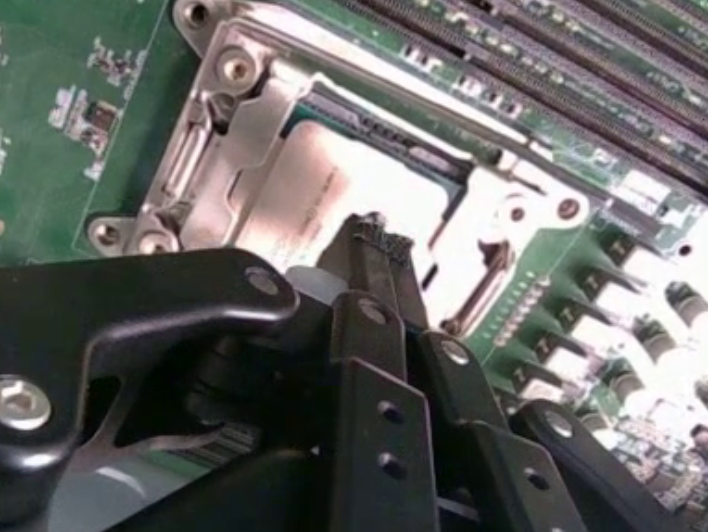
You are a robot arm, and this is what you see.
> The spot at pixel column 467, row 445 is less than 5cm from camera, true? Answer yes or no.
No.
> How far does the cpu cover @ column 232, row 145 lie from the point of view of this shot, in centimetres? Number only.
16.0
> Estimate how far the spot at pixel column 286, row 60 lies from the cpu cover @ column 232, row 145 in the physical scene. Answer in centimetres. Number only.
2.1
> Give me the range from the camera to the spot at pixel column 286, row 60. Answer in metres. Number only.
0.154
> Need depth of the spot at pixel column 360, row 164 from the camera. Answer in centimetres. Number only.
16.1
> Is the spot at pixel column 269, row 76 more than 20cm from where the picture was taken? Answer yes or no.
No.
